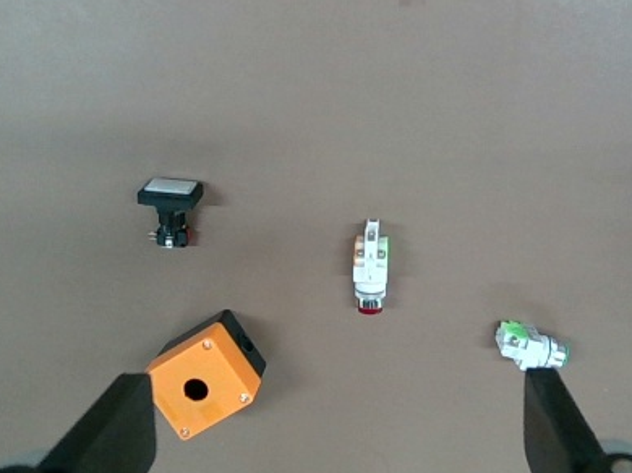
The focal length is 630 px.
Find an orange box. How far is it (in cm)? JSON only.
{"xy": [206, 374], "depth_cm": 53.6}
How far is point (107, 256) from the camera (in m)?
0.591
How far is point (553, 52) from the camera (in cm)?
55.0
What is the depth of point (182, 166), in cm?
57.5
